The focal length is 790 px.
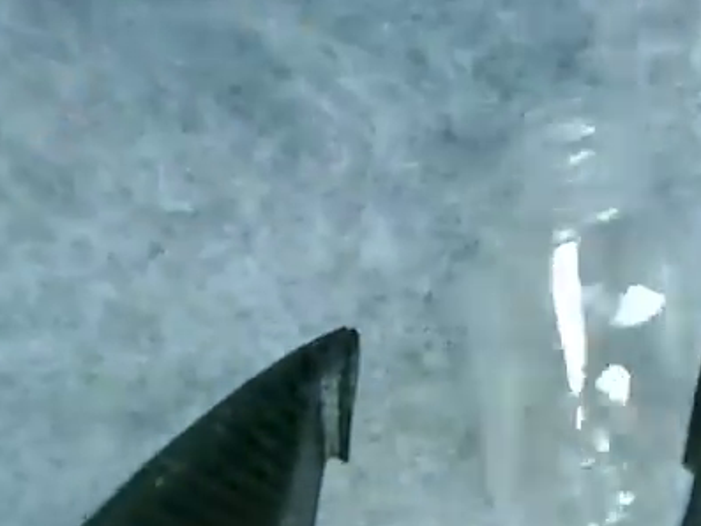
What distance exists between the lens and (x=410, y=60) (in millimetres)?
136

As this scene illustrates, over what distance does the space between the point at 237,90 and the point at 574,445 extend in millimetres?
102

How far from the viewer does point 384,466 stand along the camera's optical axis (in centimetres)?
18.1

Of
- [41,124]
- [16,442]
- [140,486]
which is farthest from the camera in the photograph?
[16,442]

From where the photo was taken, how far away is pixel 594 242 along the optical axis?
0.147 meters

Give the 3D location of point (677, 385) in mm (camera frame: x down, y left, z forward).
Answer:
(25, -67, 160)

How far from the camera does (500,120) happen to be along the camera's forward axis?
0.454ft

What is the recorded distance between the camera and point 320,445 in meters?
0.113

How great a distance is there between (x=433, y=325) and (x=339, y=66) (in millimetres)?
56

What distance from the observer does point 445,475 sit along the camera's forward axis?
18.0 centimetres

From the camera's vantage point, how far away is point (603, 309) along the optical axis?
15.4cm

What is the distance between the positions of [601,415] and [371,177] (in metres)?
0.072

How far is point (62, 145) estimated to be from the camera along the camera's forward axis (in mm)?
152

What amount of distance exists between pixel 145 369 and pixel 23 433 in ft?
0.120

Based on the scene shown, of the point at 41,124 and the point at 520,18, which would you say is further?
the point at 41,124

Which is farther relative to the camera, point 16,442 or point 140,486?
point 16,442

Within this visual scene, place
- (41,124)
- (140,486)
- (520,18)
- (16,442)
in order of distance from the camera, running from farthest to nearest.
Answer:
1. (16,442)
2. (41,124)
3. (520,18)
4. (140,486)

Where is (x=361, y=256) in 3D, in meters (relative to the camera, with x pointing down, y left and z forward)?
(-0.001, -0.002, 0.155)

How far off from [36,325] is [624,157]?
0.404 ft

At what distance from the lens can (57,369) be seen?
7.06 inches

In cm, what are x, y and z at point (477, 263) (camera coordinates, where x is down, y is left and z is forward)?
(0.0, -2.5, 15.3)

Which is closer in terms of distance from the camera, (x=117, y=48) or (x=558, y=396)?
(x=117, y=48)

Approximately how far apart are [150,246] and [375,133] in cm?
5.1
